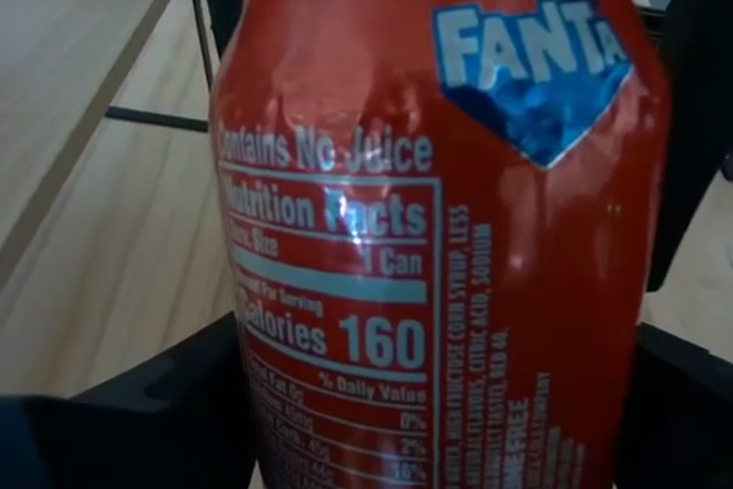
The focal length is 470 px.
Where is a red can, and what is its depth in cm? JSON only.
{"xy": [439, 117], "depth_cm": 5.1}
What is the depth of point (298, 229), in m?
0.057
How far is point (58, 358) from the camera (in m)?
0.277
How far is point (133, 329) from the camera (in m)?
0.294
